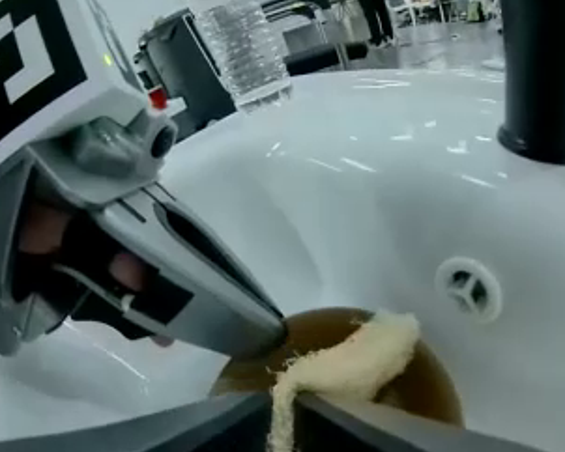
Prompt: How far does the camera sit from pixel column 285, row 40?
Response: about 3280 millimetres

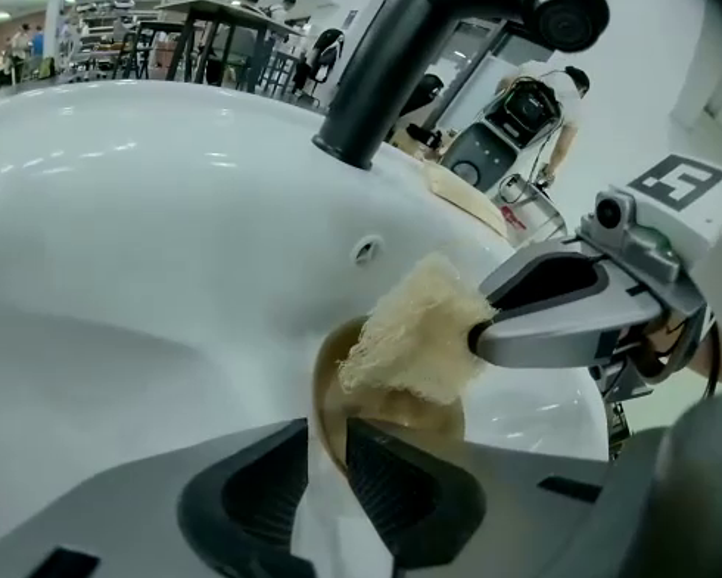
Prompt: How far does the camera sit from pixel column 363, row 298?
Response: about 144 millimetres

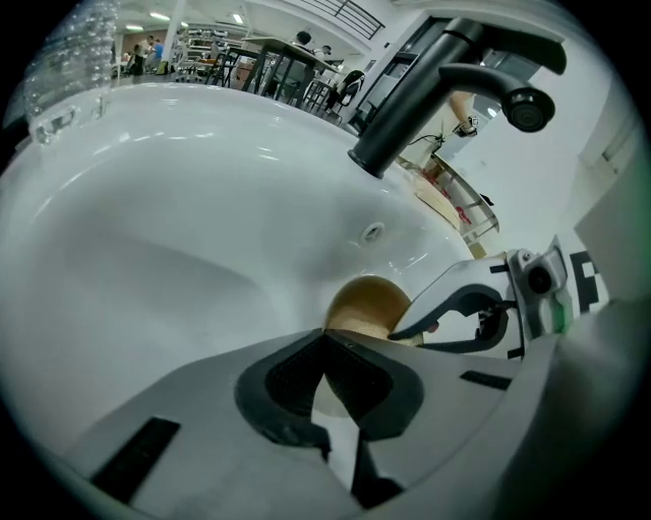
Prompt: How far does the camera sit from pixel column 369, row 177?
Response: about 137 millimetres

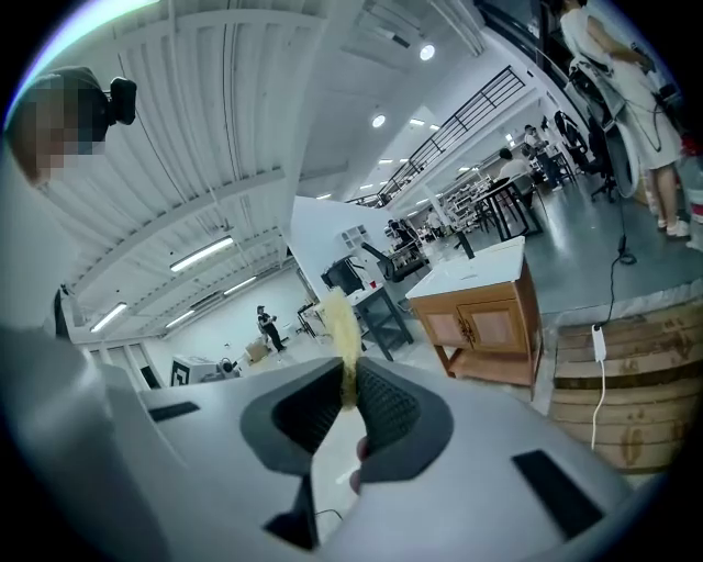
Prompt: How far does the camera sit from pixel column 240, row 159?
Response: about 1535 millimetres

